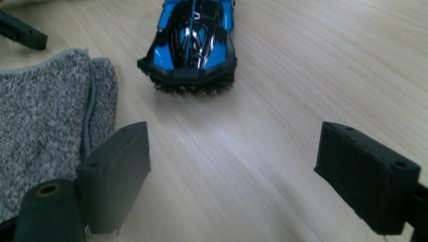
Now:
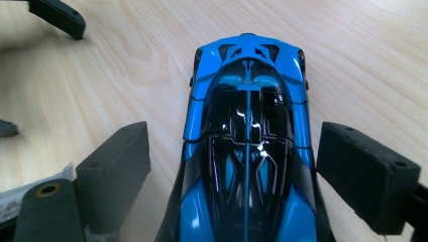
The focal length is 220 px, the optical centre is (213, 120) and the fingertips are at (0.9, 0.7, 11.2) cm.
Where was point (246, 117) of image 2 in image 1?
[191, 7]
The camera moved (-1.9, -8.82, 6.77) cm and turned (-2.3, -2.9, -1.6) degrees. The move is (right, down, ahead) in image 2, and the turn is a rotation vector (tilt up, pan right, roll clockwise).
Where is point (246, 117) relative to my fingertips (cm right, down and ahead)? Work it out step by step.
In image 1: (191, 7)
Lens distortion: small
With the camera's turn undone = (191, 7) rotated by (2.3, 2.9, 1.6) degrees = (205, -4)
Disparity in y = -4 - 117 = -121 px
Pixels from centre = -4 - 120 = -124 px
Depth = (focal length × move down - pixels from centre × move ahead) / disparity = (220 × (-8.82) - (-124) × 6.77) / (-121) = (-1940.4 - (-839.48)) / (-121) = -1100.92 / (-121) = 9.1 cm
Right of the camera = (x - centre x) × depth / focal length = (246 - 213) × 9.1 / 220 = 1.4 cm
Down from the camera = (y - centre y) × depth / focal length = (117 - 120) × 9.1 / 220 = -0.1 cm
Offset = (right, down, depth) - fingertips = (1.4, -0.1, 9.1) - (0.9, 0.7, 11.2) = (0.5, -0.8, -2.1) cm
Between the fingers? maybe
